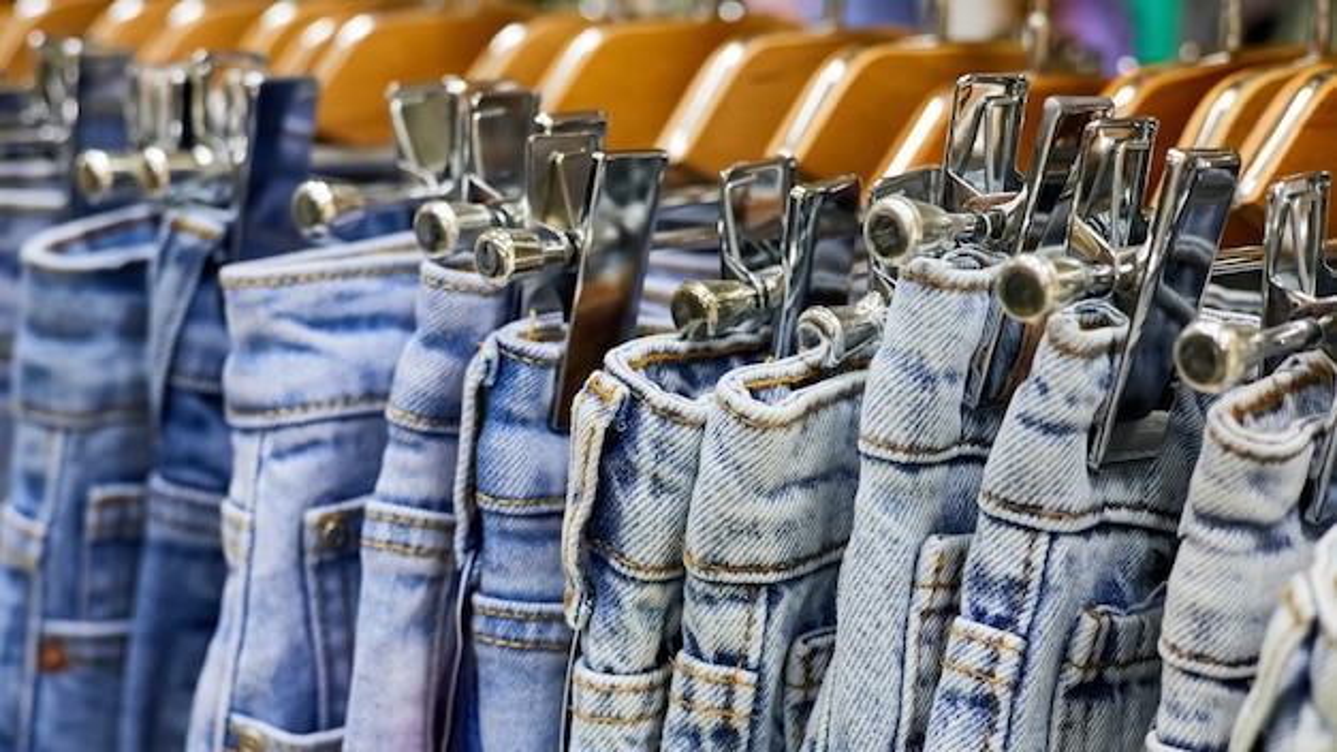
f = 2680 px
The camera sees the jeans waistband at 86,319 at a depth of 0.67 m.
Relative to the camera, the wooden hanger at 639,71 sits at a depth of 0.67 m.
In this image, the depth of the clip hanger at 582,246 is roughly 0.55 m.
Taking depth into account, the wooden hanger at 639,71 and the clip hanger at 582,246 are 0.13 m apart.
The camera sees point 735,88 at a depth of 0.63 m.
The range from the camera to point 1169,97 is 0.57 m.
